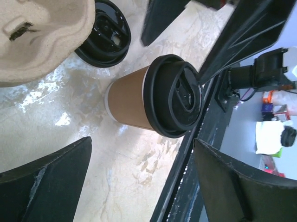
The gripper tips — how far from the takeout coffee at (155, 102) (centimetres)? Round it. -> 4 centimetres.
